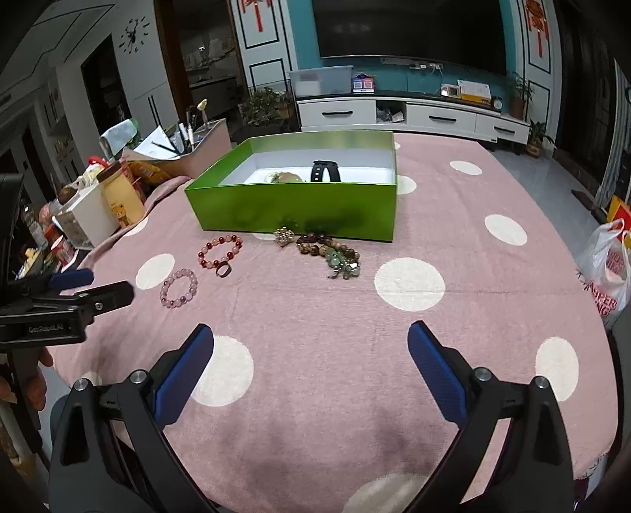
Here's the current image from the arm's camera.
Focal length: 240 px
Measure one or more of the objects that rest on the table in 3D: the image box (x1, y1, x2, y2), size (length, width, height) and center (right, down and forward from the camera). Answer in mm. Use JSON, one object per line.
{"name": "brown bead bracelet", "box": [297, 233, 360, 262], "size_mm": [77, 29, 19], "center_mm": [14, -13, 270]}

